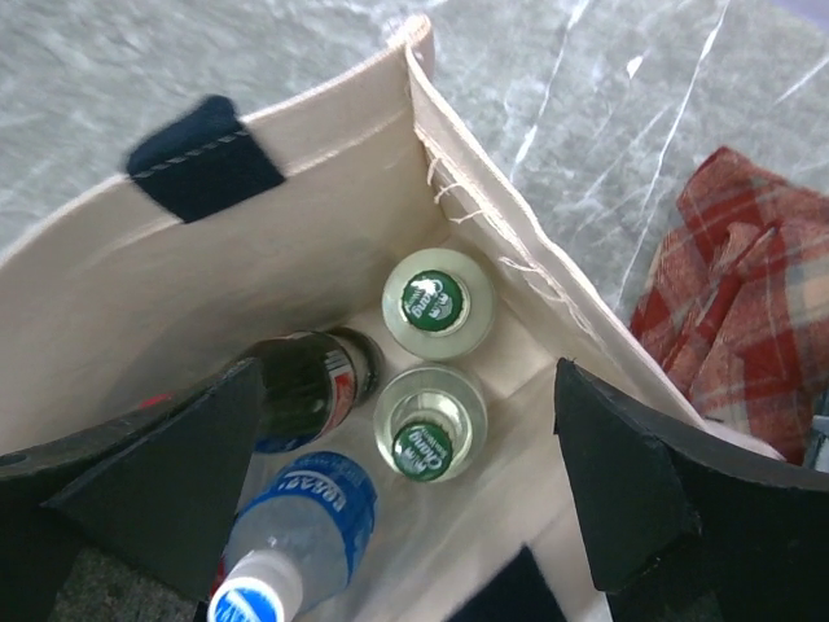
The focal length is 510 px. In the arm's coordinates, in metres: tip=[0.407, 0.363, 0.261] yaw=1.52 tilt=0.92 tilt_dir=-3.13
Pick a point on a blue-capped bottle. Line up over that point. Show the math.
Blue-capped bottle: at (298, 541)
Going straight down, the gripper lands at: (434, 353)
Gap right in the image: about -0.055 m
Gap up in the image: about -0.080 m
Image right, in the arm's axes = (cos(yaw), sin(yaw)) = (cos(1.52), sin(1.52)) = (0.051, 0.999)
Image up, in the arm's axes = (-sin(yaw), cos(yaw)) = (-0.999, 0.051)
Move = gap right * image right + gap up * image up = -0.055 * (0.051, 0.999) + (-0.080) * (-0.999, 0.051) = (0.077, -0.059) m
Target = tip + move = (0.407, 0.363) + (0.077, -0.059) = (0.484, 0.304) m
Distance to move = sqrt(0.077^2 + (-0.059)^2) = 0.097 m
Already lined up (within 0.02 m)? 0.097 >= 0.02, so no
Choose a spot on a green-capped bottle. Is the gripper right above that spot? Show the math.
Green-capped bottle: at (438, 294)
Going straight down, the gripper lands at: (434, 353)
Gap right in the image: about 0.005 m
Gap up in the image: about 0.027 m
Image right, in the arm's axes = (cos(yaw), sin(yaw)) = (cos(1.52), sin(1.52)) = (0.051, 0.999)
Image up, in the arm's axes = (-sin(yaw), cos(yaw)) = (-0.999, 0.051)
Move = gap right * image right + gap up * image up = 0.005 * (0.051, 0.999) + 0.027 * (-0.999, 0.051) = (-0.027, 0.006) m
Target = tip + move = (0.407, 0.363) + (-0.027, 0.006) = (0.380, 0.369) m
Distance to move = sqrt((-0.027)^2 + 0.006^2) = 0.028 m
Lined up (within 0.02 m)? 0.028 >= 0.02, so no
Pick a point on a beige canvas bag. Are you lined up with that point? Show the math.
Beige canvas bag: at (127, 301)
Going straight down, the gripper lands at: (434, 353)
Gap right in the image: about -0.114 m
Gap up in the image: about 0.022 m
Image right, in the arm's axes = (cos(yaw), sin(yaw)) = (cos(1.52), sin(1.52)) = (0.051, 0.999)
Image up, in the arm's axes = (-sin(yaw), cos(yaw)) = (-0.999, 0.051)
Move = gap right * image right + gap up * image up = -0.114 * (0.051, 0.999) + 0.022 * (-0.999, 0.051) = (-0.028, -0.113) m
Target = tip + move = (0.407, 0.363) + (-0.028, -0.113) = (0.379, 0.250) m
Distance to move = sqrt((-0.028)^2 + (-0.113)^2) = 0.116 m
Lined up (within 0.02 m)? 0.116 >= 0.02, so no
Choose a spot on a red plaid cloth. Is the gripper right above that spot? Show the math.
Red plaid cloth: at (732, 314)
Going straight down, the gripper lands at: (434, 353)
Gap right in the image: about 0.197 m
Gap up in the image: about 0.023 m
Image right, in the arm's axes = (cos(yaw), sin(yaw)) = (cos(1.52), sin(1.52)) = (0.051, 0.999)
Image up, in the arm's axes = (-sin(yaw), cos(yaw)) = (-0.999, 0.051)
Move = gap right * image right + gap up * image up = 0.197 * (0.051, 0.999) + 0.023 * (-0.999, 0.051) = (-0.013, 0.198) m
Target = tip + move = (0.407, 0.363) + (-0.013, 0.198) = (0.394, 0.561) m
Distance to move = sqrt((-0.013)^2 + 0.198^2) = 0.198 m
Lined up (within 0.02 m)? 0.198 >= 0.02, so no
